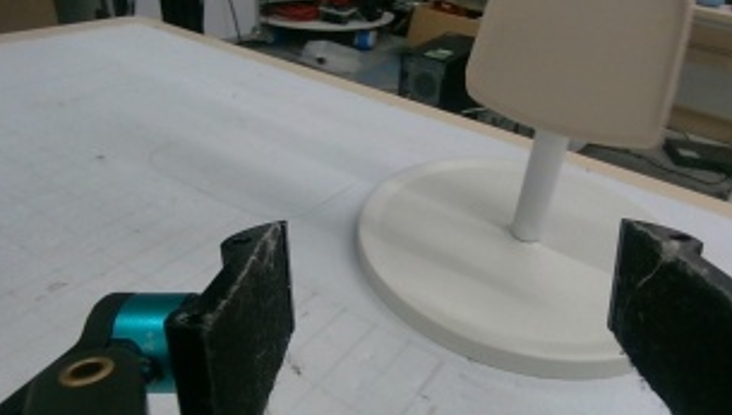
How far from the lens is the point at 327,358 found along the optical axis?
24.1cm

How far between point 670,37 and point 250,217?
24.9cm

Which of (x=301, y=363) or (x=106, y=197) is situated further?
(x=106, y=197)

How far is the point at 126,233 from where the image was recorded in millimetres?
313

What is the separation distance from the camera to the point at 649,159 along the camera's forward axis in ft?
6.574

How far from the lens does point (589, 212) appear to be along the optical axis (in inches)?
13.73

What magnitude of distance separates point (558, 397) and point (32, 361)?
0.767 ft

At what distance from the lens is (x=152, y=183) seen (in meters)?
0.365

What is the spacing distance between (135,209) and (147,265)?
5.9cm

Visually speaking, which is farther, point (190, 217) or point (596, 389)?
point (190, 217)

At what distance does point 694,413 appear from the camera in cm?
7.4

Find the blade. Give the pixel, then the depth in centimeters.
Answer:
(579, 46), 24.9 centimeters

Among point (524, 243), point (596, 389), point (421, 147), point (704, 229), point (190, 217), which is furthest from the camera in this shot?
point (421, 147)

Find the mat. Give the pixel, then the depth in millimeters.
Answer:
[70, 154], 392 millimeters

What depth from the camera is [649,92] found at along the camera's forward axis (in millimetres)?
236

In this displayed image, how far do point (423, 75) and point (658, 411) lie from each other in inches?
61.82

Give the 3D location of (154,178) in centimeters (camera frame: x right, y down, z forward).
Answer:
(-14.5, -1.9, 36.9)

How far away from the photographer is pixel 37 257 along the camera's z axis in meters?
0.290

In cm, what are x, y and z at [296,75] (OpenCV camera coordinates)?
(-7.4, -14.2, 57.7)
